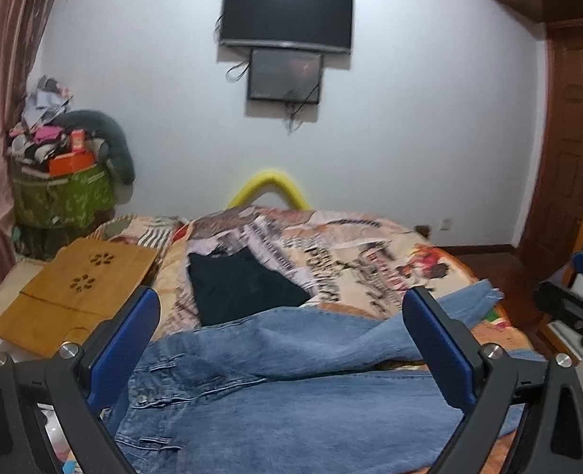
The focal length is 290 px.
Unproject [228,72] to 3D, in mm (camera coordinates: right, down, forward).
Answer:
(-353, -919, 1427)

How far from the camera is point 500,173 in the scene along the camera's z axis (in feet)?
6.054

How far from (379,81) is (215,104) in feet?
3.237

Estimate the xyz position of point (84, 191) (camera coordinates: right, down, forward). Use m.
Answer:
(-1.082, -0.212, 1.238)

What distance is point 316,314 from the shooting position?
537mm

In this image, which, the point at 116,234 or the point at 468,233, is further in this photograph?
the point at 468,233

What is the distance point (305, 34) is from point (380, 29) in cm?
49.0

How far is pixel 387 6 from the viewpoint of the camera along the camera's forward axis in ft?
4.278

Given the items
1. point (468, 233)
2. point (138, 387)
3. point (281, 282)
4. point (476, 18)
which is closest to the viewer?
point (138, 387)

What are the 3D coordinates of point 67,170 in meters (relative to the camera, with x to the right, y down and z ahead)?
(-1.124, -0.301, 1.125)

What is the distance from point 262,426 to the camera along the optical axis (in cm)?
28.9

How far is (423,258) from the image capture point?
81.4 cm

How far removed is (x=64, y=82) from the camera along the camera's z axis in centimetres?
127.9

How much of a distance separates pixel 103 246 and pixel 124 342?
0.929 metres

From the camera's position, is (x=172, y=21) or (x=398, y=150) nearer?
(x=172, y=21)

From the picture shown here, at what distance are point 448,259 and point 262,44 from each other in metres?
1.369

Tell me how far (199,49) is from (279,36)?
468 millimetres

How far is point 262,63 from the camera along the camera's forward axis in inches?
53.53

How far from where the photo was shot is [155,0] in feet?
3.851

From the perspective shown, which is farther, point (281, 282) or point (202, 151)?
point (202, 151)

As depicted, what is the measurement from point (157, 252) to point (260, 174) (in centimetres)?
95.5

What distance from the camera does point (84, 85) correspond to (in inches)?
51.94

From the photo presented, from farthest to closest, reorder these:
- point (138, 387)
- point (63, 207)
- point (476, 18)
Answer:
point (476, 18), point (63, 207), point (138, 387)
